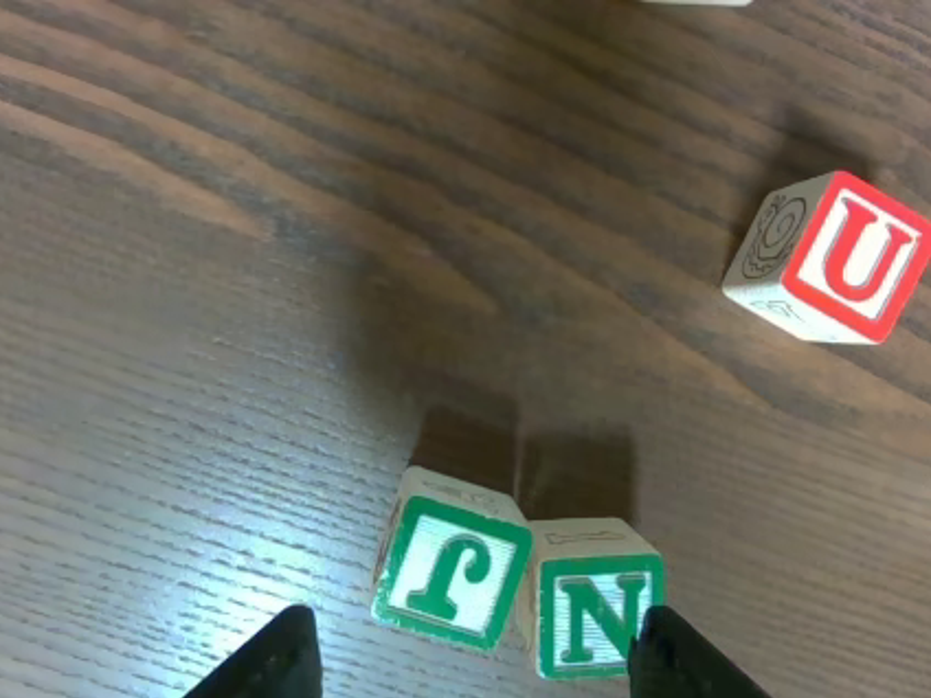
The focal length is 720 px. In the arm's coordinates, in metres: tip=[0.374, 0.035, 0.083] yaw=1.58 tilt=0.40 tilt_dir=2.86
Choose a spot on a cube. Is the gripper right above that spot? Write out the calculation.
Cube: at (453, 556)
Going straight down, the gripper lands at: (430, 530)
Gap right in the picture ~ 0.005 m
Gap up in the picture ~ -0.006 m
Picture right, in the arm's axes = (cos(yaw), sin(yaw)) = (cos(1.58), sin(1.58)) = (-0.009, 1.000)
Picture up, in the arm's axes = (-sin(yaw), cos(yaw)) = (-1.000, -0.009)
Move = gap right * picture right + gap up * picture up = 0.005 * (-0.009, 1.000) + (-0.006) * (-1.000, -0.009) = (0.006, 0.005) m
Target = tip + move = (0.374, 0.035) + (0.006, 0.005) = (0.380, 0.040) m
Length of the move = sqrt(0.006**2 + 0.005**2) = 0.008 m
Lined up (within 0.02 m)? 0.008 < 0.02, so yes
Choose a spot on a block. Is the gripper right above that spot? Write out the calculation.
Block: at (833, 255)
Going straight down, the gripper lands at: (430, 530)
Gap right in the picture ~ 0.091 m
Gap up in the picture ~ 0.061 m
Picture right, in the arm's axes = (cos(yaw), sin(yaw)) = (cos(1.58), sin(1.58)) = (-0.009, 1.000)
Picture up, in the arm's axes = (-sin(yaw), cos(yaw)) = (-1.000, -0.009)
Move = gap right * picture right + gap up * picture up = 0.091 * (-0.009, 1.000) + 0.061 * (-1.000, -0.009) = (-0.062, 0.090) m
Target = tip + move = (0.374, 0.035) + (-0.062, 0.090) = (0.312, 0.125) m
Length of the move = sqrt((-0.062)**2 + 0.090**2) = 0.109 m
Lined up (within 0.02 m)? 0.109 >= 0.02, so no
